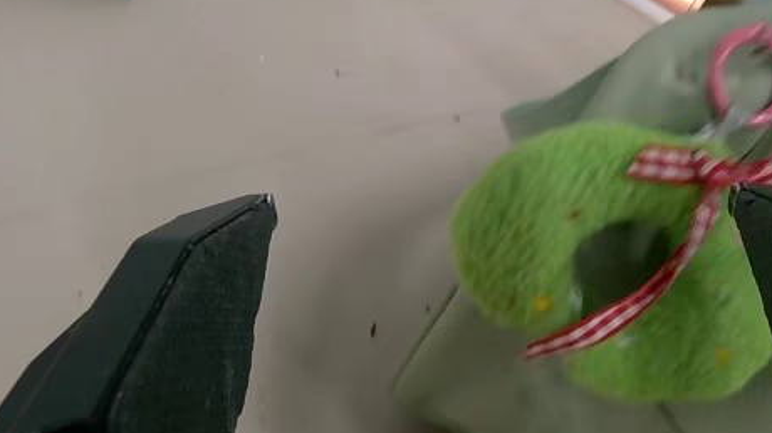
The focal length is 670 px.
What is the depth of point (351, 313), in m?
0.244
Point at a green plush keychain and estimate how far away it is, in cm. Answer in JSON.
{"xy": [598, 244], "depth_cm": 13.7}
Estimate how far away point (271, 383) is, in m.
0.208
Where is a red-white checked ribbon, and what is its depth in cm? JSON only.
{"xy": [675, 166], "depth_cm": 13.0}
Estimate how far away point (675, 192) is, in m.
0.131
